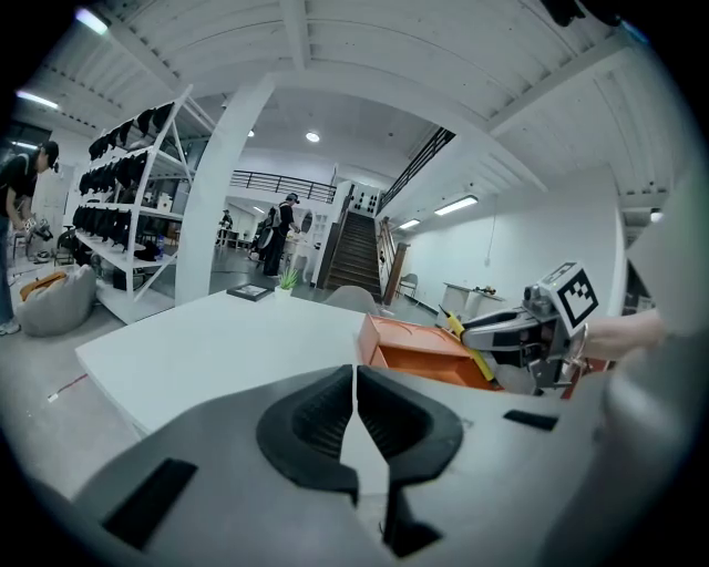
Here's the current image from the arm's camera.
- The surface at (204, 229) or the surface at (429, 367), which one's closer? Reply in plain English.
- The surface at (429, 367) is the nearer one.
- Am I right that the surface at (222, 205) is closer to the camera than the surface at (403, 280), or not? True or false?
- True
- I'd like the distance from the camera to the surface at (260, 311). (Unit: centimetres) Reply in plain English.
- It's 45 cm away.
